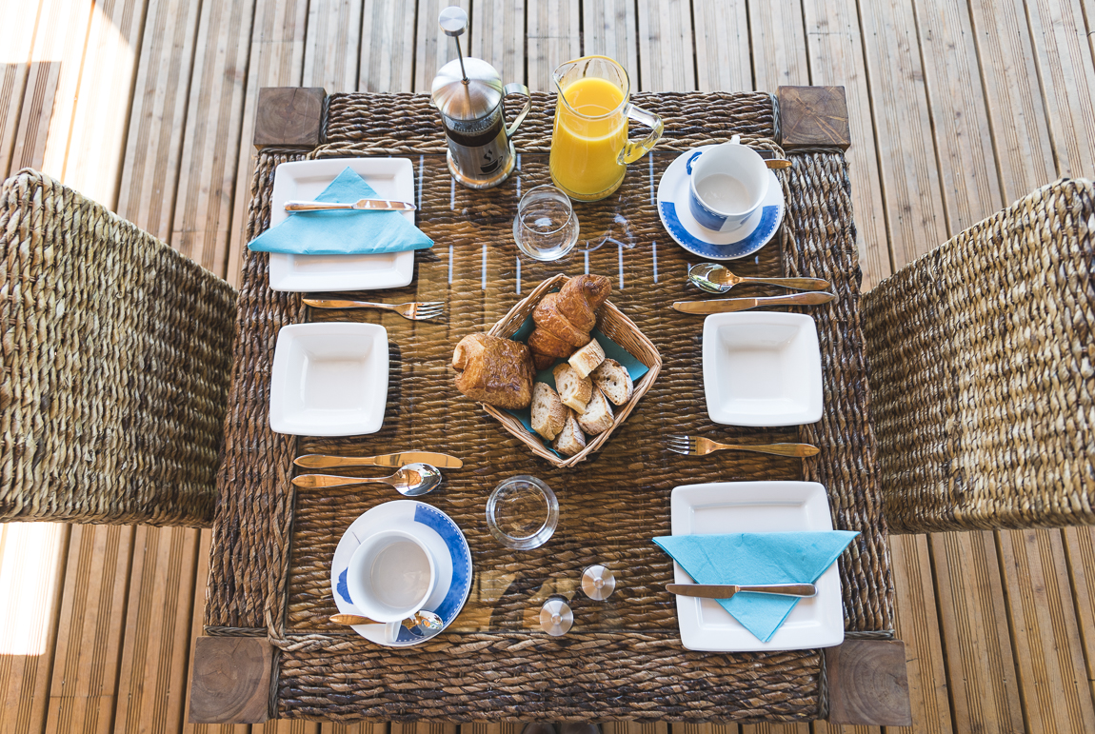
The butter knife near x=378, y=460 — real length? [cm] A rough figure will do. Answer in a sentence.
The maximum extent of the butter knife near x=378, y=460 is roughly 21 cm.
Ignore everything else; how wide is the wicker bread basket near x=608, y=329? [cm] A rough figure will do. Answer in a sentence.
Side to side, the width of the wicker bread basket near x=608, y=329 is about 20 cm.
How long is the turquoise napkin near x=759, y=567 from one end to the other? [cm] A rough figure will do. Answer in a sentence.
End to end, the turquoise napkin near x=759, y=567 spans about 22 cm.
